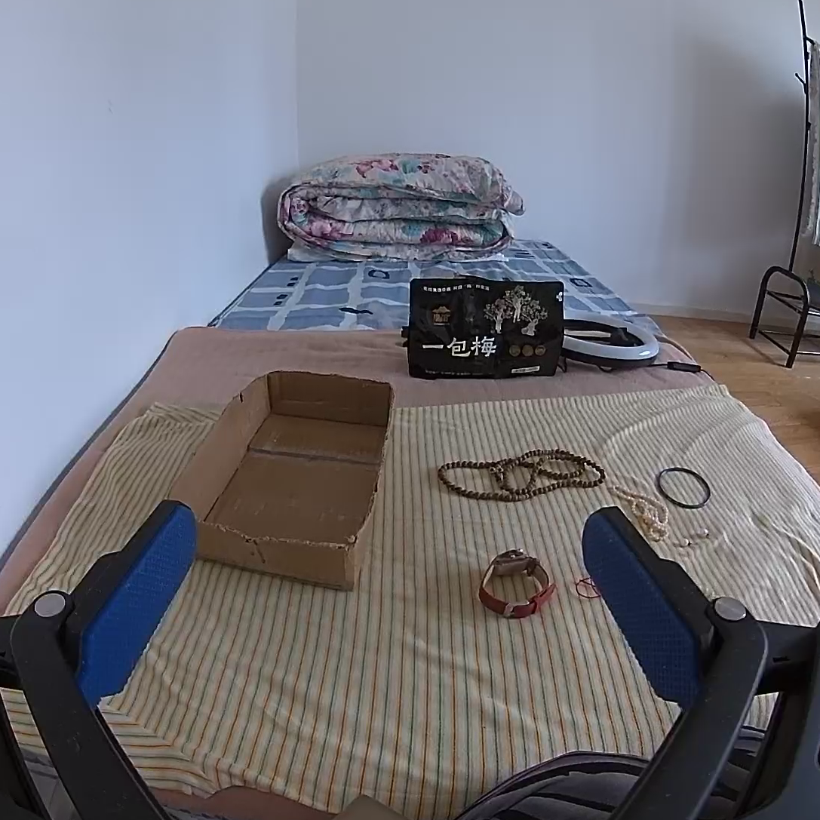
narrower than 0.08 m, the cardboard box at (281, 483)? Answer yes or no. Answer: no
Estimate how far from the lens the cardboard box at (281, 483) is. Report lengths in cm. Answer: roughly 46.9 cm
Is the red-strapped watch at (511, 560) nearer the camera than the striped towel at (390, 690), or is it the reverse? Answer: the striped towel
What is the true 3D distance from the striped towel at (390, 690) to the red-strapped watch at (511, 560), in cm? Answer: roughly 14.9 cm
